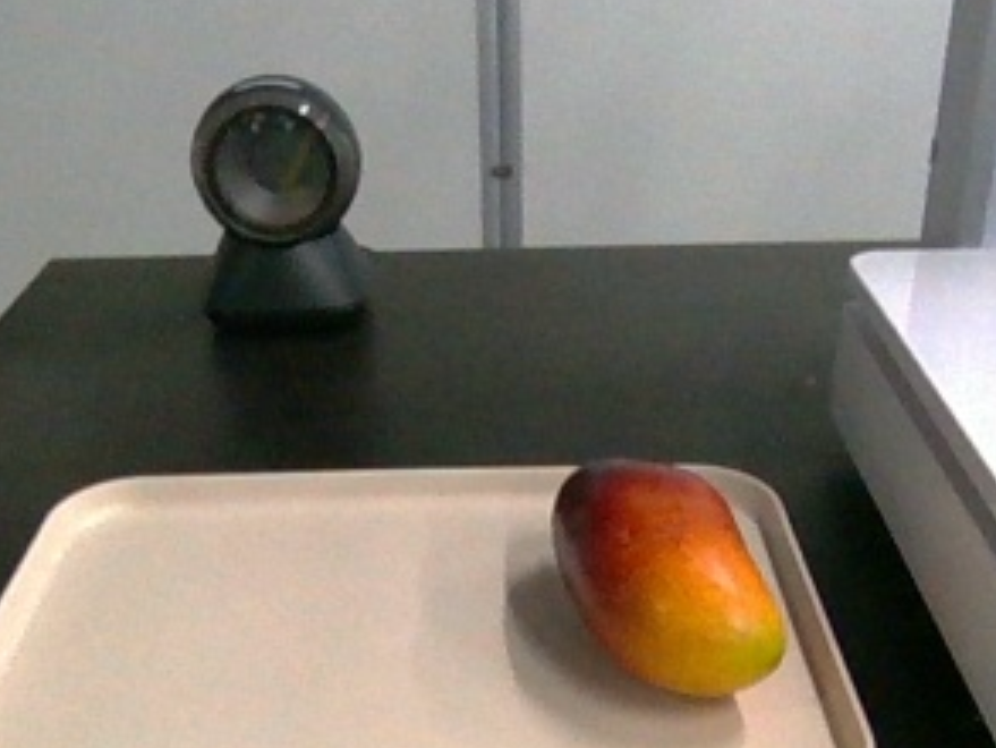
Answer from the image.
The range from the camera to the beige tray is 0.484m.
The true width of the dark red mango is 0.061m.
Along the camera's viewing axis, the dark red mango is 0.442m out.
Relative to the camera, the round barcode scanner sits at a depth of 0.752m.
The beige tray and the dark red mango are 0.140m apart.
